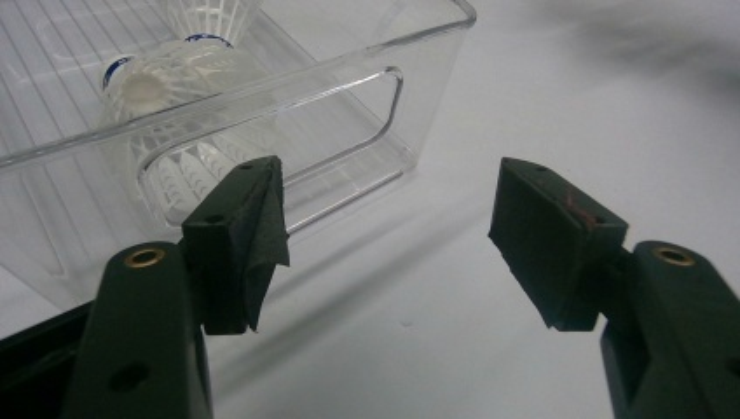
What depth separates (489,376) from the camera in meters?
0.138

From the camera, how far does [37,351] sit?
61 mm

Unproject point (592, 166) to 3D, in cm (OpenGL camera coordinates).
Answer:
(13.0, 2.5, -22.0)

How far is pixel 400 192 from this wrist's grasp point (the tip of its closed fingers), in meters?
0.075

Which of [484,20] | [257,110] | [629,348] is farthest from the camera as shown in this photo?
[484,20]

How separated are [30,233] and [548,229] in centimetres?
17.5

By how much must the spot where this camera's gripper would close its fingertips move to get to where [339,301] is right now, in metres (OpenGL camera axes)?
(-0.017, -0.039, -0.037)

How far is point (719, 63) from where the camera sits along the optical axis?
33.6 cm

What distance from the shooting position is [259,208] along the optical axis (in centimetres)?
8.8

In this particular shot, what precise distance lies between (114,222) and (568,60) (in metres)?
0.317

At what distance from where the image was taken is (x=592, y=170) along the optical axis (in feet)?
0.718

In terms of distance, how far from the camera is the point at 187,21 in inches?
7.00

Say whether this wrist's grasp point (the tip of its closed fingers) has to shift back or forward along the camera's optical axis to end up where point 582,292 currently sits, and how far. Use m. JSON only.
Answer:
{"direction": "back", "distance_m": 0.029}

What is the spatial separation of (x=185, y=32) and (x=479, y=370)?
19.6cm

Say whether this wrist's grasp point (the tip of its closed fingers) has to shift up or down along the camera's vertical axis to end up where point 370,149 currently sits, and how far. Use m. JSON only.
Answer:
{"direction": "up", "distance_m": 0.027}

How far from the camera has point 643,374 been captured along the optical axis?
0.198 ft

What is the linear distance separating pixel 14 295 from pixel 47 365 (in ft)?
0.329

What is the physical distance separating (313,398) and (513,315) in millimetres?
85

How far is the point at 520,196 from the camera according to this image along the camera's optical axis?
93 mm

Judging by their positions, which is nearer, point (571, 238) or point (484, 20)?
point (571, 238)

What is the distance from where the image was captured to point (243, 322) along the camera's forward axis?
0.079 meters

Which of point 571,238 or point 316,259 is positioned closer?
point 571,238

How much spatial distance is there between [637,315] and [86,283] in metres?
0.161

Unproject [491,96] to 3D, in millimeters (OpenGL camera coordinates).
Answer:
(78, 73, -245)

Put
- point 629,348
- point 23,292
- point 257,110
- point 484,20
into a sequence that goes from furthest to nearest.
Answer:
point 484,20 → point 23,292 → point 257,110 → point 629,348

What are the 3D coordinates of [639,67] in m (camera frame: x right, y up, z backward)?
(0.220, 0.117, -0.307)

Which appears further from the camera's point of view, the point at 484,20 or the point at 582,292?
the point at 484,20
